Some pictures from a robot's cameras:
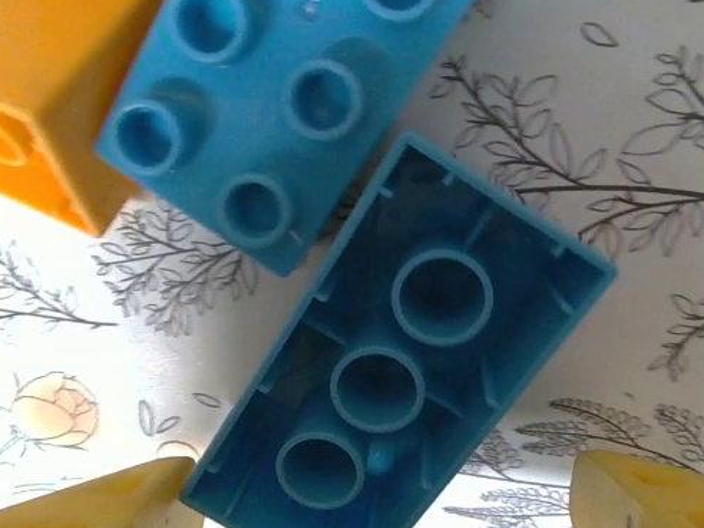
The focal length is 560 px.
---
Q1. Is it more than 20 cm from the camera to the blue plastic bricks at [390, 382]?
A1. No.

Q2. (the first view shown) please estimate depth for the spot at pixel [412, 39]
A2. 6.7 cm.

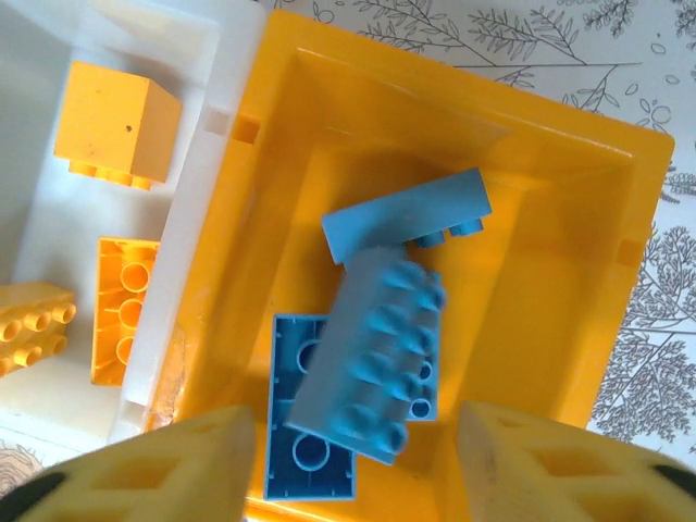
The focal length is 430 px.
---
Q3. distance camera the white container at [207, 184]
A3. 12.0 cm.

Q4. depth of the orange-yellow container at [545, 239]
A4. 17.1 cm.

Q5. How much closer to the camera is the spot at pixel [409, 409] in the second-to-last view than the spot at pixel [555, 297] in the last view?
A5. 7.7 cm.

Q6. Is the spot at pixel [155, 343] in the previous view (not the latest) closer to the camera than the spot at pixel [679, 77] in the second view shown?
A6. Yes.

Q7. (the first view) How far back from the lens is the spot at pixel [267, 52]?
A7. 6.9 cm.

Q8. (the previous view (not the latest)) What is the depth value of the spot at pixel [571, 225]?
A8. 8.9 cm.

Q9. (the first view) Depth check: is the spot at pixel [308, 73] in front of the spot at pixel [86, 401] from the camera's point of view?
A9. Yes.

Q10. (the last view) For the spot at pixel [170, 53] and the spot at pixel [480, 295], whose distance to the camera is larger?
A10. The spot at pixel [480, 295].

